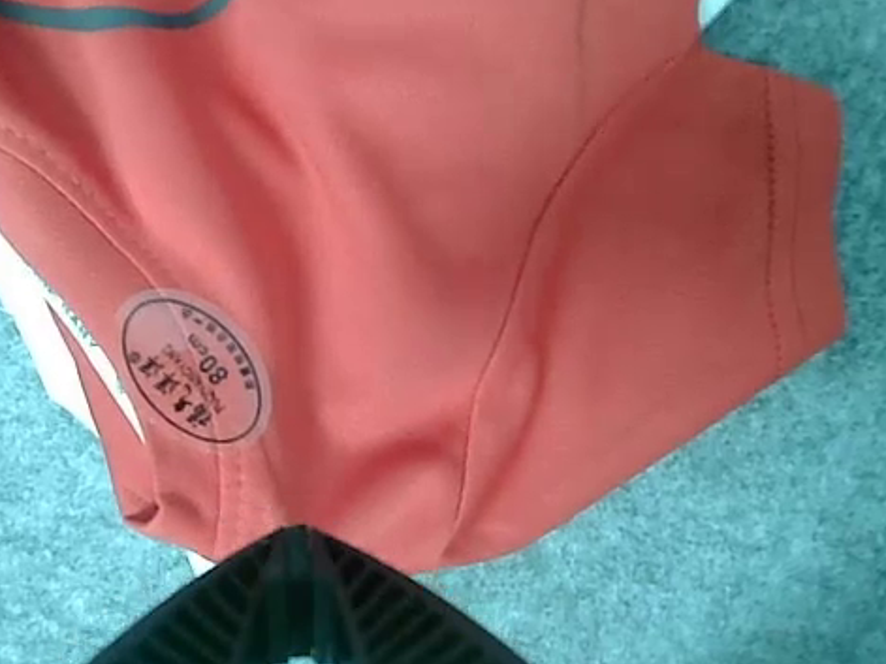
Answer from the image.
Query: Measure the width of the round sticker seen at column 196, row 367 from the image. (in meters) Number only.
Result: 0.022
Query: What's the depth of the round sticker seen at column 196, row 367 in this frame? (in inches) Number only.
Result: 6.7
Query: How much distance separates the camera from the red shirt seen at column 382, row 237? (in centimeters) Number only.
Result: 18.1
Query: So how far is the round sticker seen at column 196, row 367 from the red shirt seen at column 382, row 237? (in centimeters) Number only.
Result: 4.8
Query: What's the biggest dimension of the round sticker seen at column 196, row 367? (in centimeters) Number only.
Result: 3.6
